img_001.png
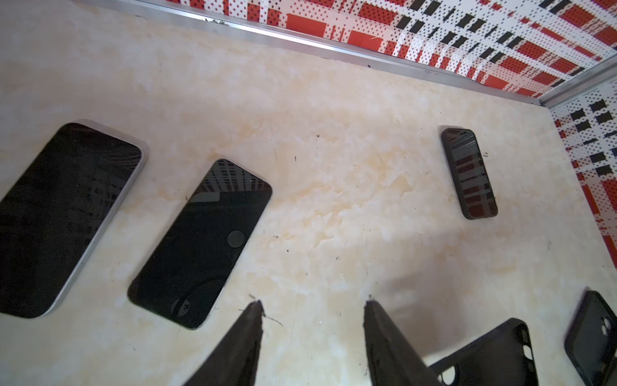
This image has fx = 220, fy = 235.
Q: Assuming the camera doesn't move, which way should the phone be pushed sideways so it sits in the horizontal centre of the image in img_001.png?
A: right
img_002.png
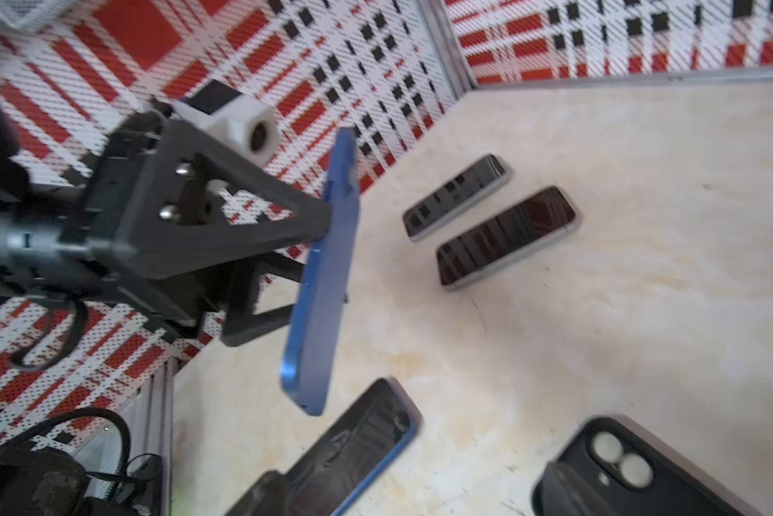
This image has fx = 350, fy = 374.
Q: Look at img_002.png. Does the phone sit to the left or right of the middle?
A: right
